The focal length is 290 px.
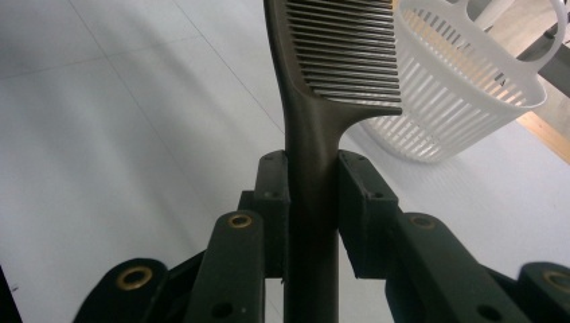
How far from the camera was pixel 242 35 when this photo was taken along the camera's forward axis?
1.028 feet

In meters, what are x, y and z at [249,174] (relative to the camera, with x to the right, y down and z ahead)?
(-0.027, 0.010, 0.228)

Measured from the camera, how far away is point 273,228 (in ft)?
0.238

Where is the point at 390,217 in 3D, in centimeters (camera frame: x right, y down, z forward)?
(2.6, 1.4, 7.2)

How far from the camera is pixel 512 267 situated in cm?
25.3

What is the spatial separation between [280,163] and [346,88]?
3.0 cm

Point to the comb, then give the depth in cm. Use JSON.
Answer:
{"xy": [312, 133], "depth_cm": 8.5}

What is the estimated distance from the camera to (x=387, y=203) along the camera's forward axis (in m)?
0.071

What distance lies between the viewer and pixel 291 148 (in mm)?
87

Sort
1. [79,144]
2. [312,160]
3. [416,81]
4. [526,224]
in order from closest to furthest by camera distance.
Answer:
[312,160]
[79,144]
[416,81]
[526,224]

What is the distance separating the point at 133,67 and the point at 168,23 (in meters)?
0.072

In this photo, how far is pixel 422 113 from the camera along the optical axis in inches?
9.40

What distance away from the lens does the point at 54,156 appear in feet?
0.636

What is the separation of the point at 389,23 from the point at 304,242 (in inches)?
2.95

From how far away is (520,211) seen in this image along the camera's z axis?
0.956 feet

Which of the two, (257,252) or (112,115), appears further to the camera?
(112,115)

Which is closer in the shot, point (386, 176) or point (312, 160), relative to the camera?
point (312, 160)

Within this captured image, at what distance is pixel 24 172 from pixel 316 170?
0.200 meters
